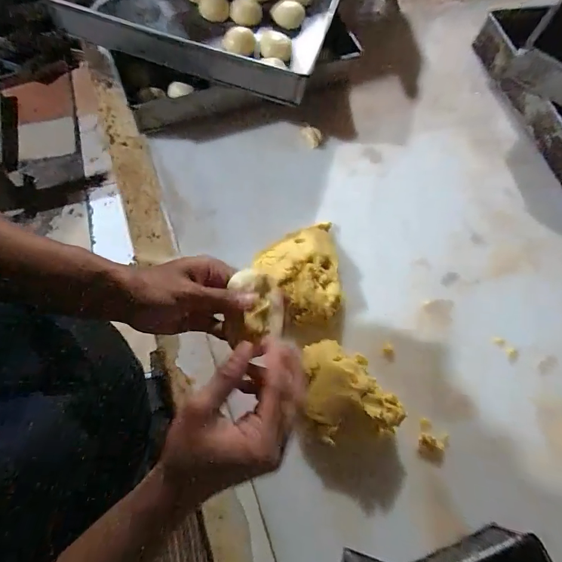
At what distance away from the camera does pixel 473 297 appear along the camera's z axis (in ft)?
2.005

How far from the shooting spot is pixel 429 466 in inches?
21.52

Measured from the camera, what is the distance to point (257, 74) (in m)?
0.531

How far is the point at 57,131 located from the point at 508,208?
183.1 centimetres

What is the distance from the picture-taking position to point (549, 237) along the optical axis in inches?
25.56

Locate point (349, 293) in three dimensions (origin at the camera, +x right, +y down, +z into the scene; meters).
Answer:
(0.100, 0.013, 0.591)

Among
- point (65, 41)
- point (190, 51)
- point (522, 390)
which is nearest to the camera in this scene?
point (190, 51)

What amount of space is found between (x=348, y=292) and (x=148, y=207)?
13.13 inches

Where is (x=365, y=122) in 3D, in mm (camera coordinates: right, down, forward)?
(154, -298, 696)

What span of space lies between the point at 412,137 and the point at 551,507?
56.5cm

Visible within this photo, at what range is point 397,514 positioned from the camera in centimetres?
53.2

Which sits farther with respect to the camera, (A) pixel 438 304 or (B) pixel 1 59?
(B) pixel 1 59

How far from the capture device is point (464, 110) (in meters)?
0.723

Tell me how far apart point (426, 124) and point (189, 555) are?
29.22 inches

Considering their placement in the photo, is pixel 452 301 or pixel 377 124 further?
pixel 377 124

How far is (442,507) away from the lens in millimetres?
523

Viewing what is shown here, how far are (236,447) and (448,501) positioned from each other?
1.180 ft

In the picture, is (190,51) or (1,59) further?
(1,59)

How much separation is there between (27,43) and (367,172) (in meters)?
1.792

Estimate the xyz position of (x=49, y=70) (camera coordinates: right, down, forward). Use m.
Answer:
(-1.095, -1.002, 1.658)

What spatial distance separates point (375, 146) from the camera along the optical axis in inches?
26.35

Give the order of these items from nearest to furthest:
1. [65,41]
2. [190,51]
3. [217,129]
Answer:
[190,51] < [217,129] < [65,41]

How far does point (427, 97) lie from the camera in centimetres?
71.4
